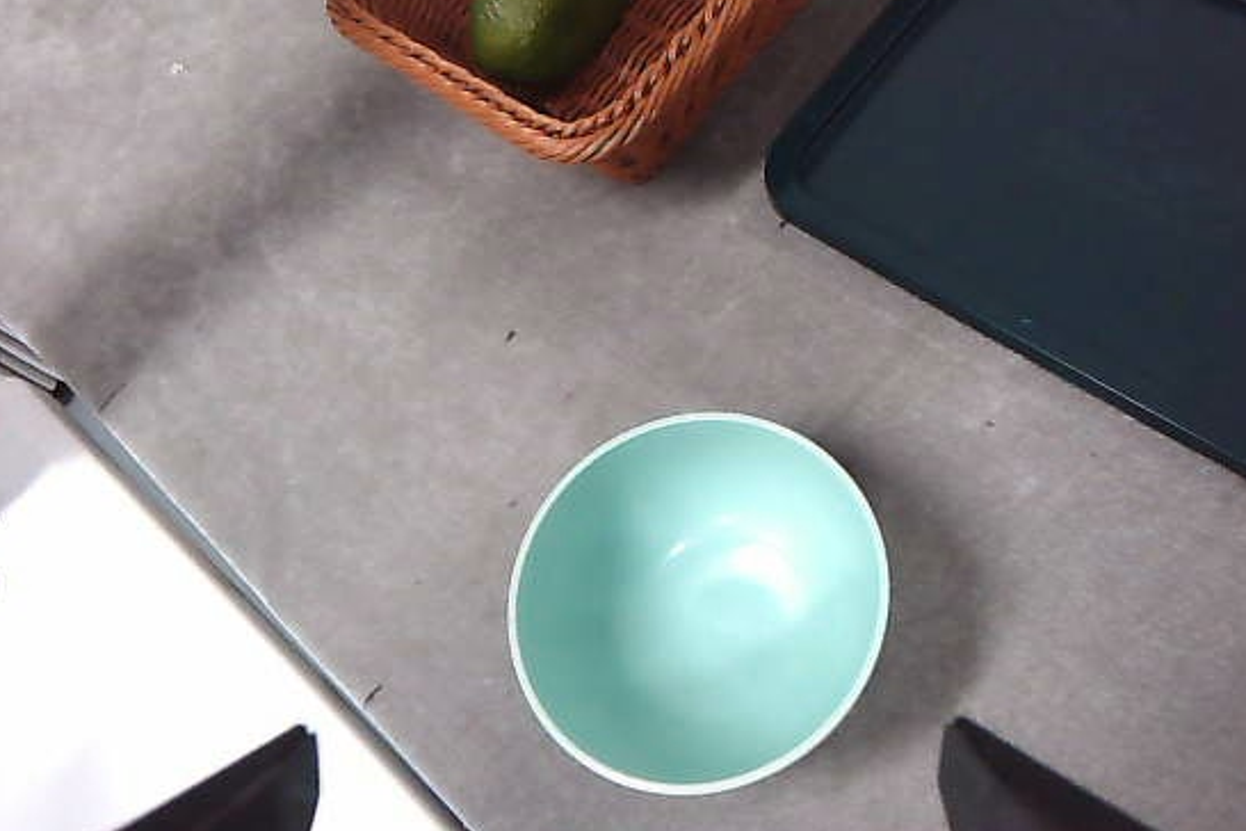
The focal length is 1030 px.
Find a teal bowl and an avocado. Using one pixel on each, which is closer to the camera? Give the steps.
Teal bowl: pixel (699, 601), depth ≈ 36.4 cm
Avocado: pixel (541, 7), depth ≈ 41.7 cm
Comparison: 36.4 < 41.7
Closer to the camera: teal bowl
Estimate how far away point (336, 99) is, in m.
0.525
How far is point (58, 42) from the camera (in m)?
0.626
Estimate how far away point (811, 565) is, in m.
0.349
